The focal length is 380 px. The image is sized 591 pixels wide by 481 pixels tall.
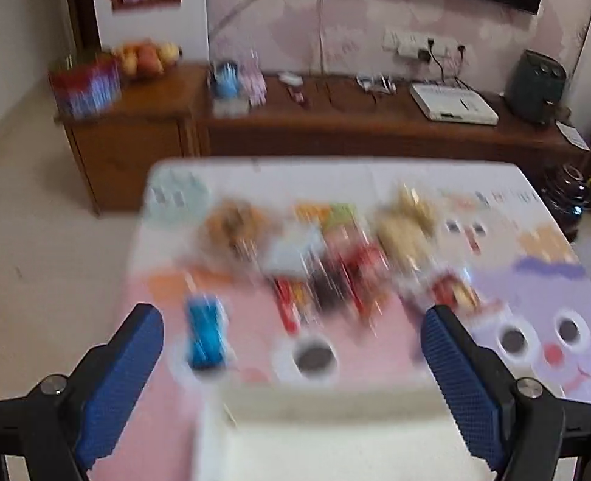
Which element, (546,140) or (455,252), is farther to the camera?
(546,140)

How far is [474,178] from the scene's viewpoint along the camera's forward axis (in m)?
0.587

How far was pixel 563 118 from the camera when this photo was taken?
1431 millimetres

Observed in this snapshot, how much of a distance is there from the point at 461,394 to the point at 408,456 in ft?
0.914

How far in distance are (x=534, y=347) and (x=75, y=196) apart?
1.689 metres

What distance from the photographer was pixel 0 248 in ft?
4.032

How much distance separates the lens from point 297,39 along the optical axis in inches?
54.59

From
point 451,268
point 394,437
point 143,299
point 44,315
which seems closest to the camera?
point 394,437

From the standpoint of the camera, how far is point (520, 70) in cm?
134.0

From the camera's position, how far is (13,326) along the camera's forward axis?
3.325 feet

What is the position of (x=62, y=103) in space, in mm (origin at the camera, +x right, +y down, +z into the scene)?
(-749, -425, 971)

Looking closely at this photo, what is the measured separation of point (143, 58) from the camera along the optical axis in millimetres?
1102

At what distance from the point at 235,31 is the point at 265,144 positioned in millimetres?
521

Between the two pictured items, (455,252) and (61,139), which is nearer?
(455,252)

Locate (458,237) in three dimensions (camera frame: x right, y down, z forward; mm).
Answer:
(229, -1, 494)

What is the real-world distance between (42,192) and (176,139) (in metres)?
0.879

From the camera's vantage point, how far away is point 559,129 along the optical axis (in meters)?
1.401
